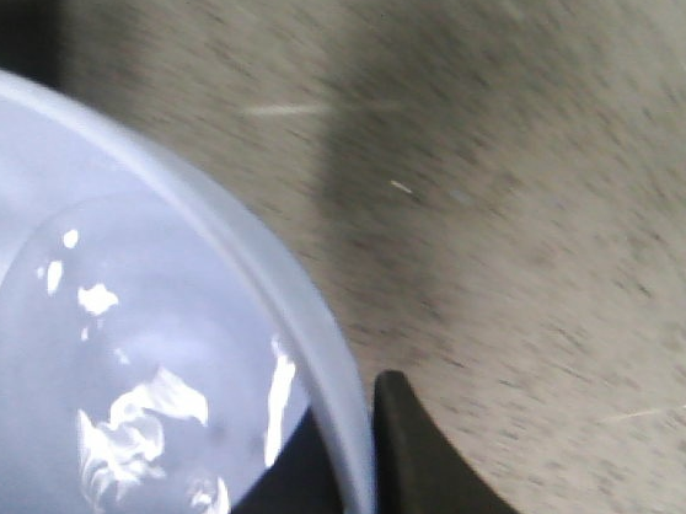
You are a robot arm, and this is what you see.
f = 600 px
<question>Which is the more faraway one, pixel (282,123) or pixel (603,219)? Reply in plain English.</question>
<answer>Pixel (282,123) lies farther out.</answer>
<question>need distance pixel (548,83) to pixel (85,102)
Reply in plain English.</question>
<answer>Around 18.7 centimeters, point to point.</answer>
<question>Depth estimate for pixel (610,137), please. Reply in plain English.</question>
<answer>Roughly 18.7 centimeters from the viewpoint.</answer>
<question>depth of pixel (182,221)
Reply in plain English.</question>
<answer>15.5 centimeters, roughly.</answer>
<question>Based on this photo, what's the distance between pixel (603,219) and pixel (282,123)? Reply in plain English.</question>
<answer>Around 11.8 centimeters, point to point.</answer>
<question>Checking: how far is pixel (548,83) from my camera right now? Reply in plain English.</question>
<answer>Looks like 19.4 centimeters.</answer>
<question>Depth of pixel (503,175) from the viewer? Reply in plain English.</question>
<answer>That's 19.8 centimeters.</answer>
<question>Compute the norm of the vector from pixel (503,175) to pixel (182,221). Reply in plain English.</question>
<answer>Best guess: 10.5 centimeters.</answer>
